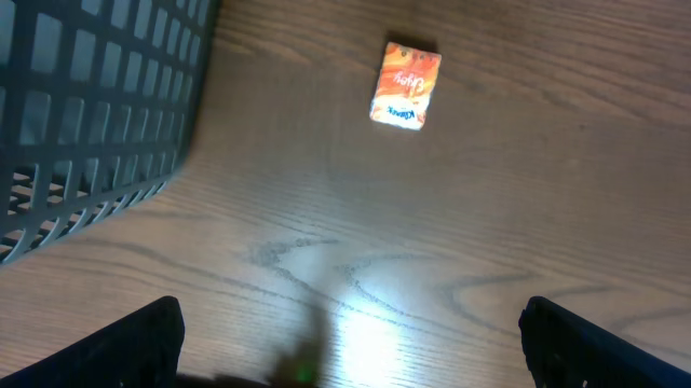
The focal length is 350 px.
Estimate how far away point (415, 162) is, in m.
0.377
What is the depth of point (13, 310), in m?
0.424
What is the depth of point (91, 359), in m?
0.066
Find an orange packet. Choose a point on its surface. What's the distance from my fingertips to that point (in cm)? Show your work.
Where the fingertips would meet: at (344, 318), depth ~ 9.5 cm
Orange packet: at (408, 71), depth ~ 33.4 cm
Forward = object depth - fingertip depth = 33.4 - 9.5 = 23.9 cm
Right of the fingertips ~ 5.8 cm
Down from the fingertips ~ -15.1 cm
Total distance = sqrt(forward**2 + right**2 + down**2) = sqrt(23.9**2 + 5.8**2 + (-15.1)**2) = 28.9 cm
